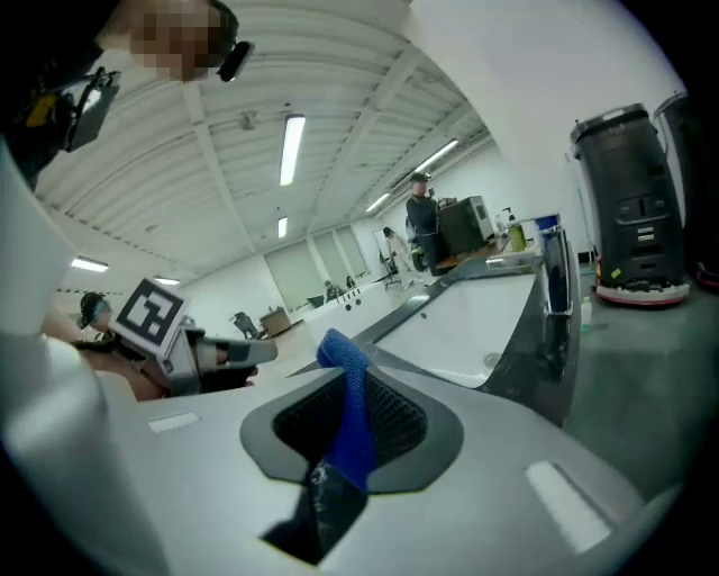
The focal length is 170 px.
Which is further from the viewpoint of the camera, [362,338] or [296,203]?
[296,203]

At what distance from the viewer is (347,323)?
2748mm

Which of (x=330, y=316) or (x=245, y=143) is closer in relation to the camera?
(x=245, y=143)

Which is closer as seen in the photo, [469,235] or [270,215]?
[469,235]

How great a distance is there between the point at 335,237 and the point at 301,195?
78.77 inches

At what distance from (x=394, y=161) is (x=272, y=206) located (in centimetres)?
300.2

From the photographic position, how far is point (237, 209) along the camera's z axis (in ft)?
8.617

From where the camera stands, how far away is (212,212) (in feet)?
7.355

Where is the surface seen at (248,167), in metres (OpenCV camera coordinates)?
(-1.534, -1.651, 1.825)

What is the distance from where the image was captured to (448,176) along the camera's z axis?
148.09 inches

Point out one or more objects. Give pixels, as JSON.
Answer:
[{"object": "cloth", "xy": [348, 420]}]

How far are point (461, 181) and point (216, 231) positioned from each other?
5.849 meters

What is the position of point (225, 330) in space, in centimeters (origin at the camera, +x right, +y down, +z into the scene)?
(-380.5, 124.7, 400.9)

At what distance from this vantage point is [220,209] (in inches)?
91.59

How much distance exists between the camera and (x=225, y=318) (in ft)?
13.238

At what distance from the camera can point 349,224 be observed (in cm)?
543.2

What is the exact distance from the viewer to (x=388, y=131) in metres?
2.303

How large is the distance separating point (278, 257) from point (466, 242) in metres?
4.785
